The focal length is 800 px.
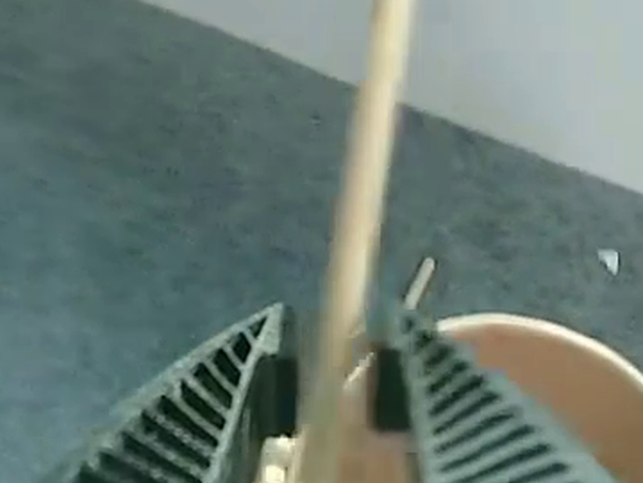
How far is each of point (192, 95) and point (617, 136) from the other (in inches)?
9.98

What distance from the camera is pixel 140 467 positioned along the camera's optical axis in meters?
0.093

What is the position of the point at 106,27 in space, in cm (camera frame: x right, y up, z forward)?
(-14.7, 14.6, 54.6)

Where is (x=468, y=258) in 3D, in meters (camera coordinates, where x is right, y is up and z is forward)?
(0.075, -0.009, 0.411)

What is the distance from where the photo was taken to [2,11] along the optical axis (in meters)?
0.562

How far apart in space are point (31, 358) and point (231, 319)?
9.2 centimetres

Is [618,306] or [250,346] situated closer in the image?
[250,346]

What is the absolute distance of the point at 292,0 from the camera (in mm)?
464

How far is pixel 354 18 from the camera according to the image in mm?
448

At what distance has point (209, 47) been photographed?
0.528 m

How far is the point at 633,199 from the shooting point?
428 mm

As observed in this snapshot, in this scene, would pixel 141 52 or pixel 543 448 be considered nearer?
pixel 543 448

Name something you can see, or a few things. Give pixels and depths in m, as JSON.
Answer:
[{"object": "basket", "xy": [624, 437], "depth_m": 0.172}]

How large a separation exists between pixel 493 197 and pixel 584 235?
0.052 m

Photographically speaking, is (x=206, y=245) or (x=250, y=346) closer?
(x=250, y=346)

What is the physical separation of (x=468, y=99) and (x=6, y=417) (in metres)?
0.281

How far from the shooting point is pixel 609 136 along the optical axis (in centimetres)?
41.3

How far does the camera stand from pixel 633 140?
0.407 m
